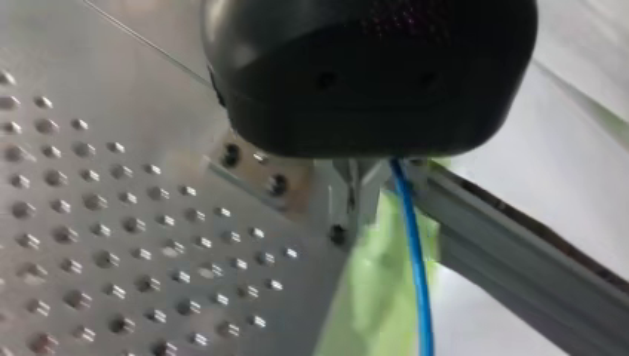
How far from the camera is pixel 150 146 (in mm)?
234

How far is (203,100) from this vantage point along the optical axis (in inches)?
10.34

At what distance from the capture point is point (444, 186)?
1.033ft

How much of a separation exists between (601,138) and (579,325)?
21.6 cm

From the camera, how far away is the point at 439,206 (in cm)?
30.3

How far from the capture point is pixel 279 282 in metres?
0.226

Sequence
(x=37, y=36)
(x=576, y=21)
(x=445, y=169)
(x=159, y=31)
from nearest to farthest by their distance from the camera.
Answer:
1. (x=37, y=36)
2. (x=159, y=31)
3. (x=445, y=169)
4. (x=576, y=21)

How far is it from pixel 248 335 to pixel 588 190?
1.049ft

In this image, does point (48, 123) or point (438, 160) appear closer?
point (48, 123)

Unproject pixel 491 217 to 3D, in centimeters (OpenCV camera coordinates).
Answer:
(12.3, 1.8, 32.3)

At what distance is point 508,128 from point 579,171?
0.078 metres

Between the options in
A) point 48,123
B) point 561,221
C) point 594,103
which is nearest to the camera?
point 48,123

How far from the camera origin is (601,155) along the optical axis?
0.422m

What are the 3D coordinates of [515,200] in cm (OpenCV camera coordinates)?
(14.4, 0.7, 33.2)

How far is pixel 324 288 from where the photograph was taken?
234 millimetres

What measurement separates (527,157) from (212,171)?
0.845 ft

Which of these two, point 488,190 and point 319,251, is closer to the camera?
point 319,251

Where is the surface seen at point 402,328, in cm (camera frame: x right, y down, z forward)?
(4.4, 7.2, 23.9)

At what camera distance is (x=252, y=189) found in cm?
24.4

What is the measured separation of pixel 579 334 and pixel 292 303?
0.208 m

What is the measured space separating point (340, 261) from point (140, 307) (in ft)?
0.338

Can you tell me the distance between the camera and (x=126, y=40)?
261mm

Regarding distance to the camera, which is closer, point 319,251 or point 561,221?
point 319,251
